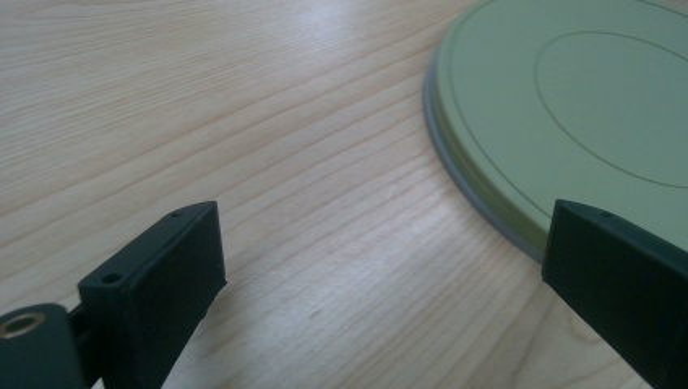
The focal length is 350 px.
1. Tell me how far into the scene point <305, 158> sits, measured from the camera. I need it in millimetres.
Around 131 mm.
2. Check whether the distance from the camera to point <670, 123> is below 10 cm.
No.
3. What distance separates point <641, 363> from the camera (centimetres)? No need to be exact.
About 6 cm from the camera.
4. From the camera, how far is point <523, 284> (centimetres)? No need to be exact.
Point <523, 284> sits about 11 cm away.
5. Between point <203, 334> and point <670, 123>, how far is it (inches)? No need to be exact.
Straight line: 7 in.
